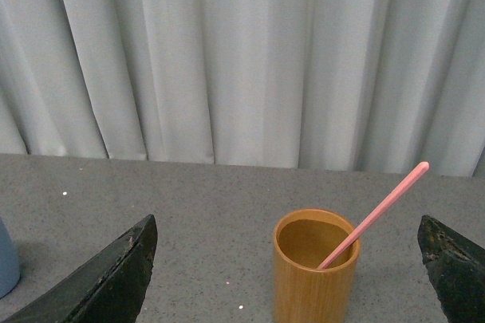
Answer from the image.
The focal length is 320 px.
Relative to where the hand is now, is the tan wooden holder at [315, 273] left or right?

right

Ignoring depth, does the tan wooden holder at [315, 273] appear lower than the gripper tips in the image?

yes

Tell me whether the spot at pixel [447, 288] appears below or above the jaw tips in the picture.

below

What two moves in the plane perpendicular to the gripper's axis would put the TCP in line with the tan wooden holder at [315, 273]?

4.4 cm to the right; 16.3 cm down

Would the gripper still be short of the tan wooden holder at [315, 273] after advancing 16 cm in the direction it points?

no

